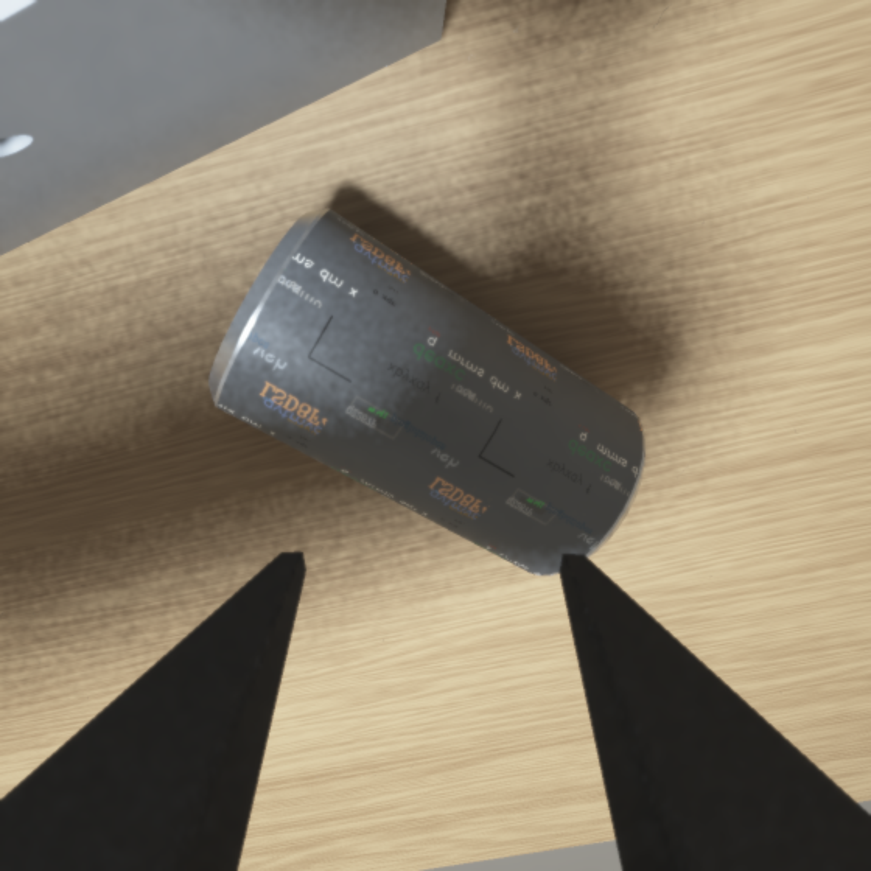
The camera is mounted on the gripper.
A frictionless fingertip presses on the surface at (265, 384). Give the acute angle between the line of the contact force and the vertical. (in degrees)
about 13°
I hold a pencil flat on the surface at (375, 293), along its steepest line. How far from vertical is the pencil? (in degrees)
about 41°
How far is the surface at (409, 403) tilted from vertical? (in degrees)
about 75°
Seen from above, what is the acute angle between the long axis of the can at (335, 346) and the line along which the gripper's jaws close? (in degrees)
about 33°
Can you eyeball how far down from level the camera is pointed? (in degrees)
about 64°
